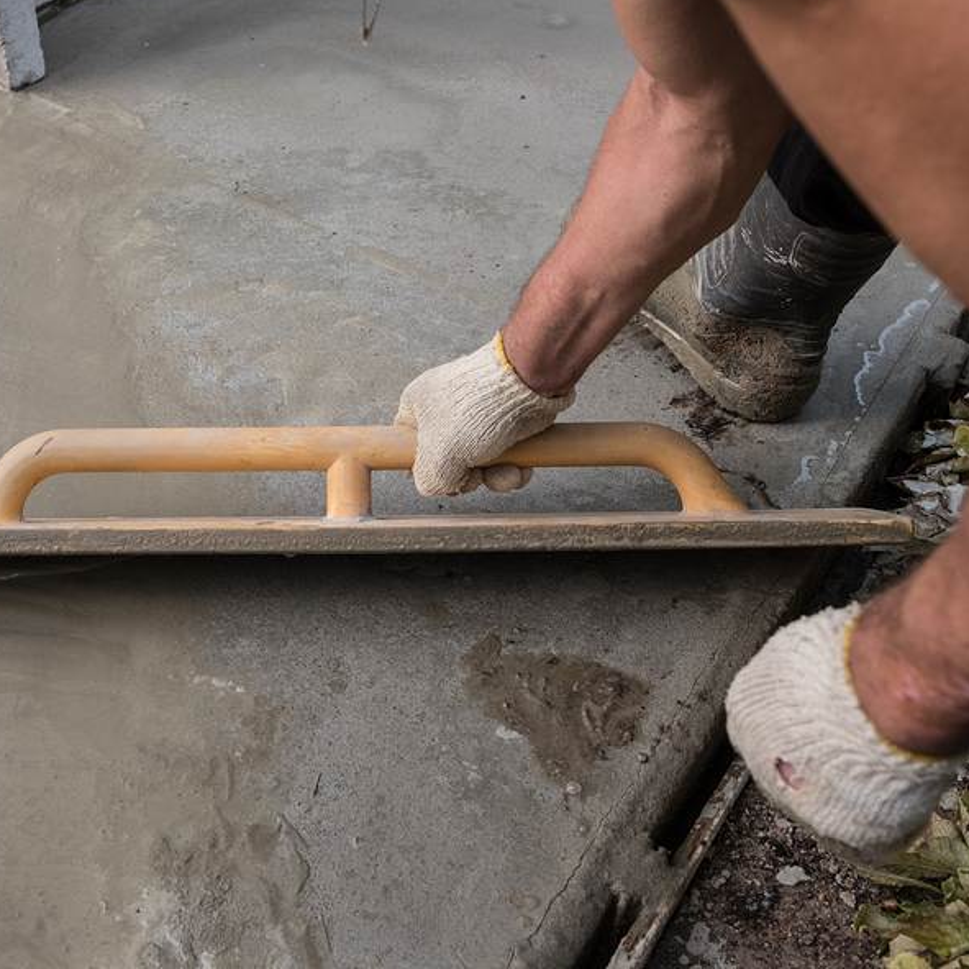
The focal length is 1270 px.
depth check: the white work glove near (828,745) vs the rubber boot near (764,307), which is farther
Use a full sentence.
Ranking the white work glove near (828,745) and the rubber boot near (764,307) by depth, the farther comes out as the rubber boot.
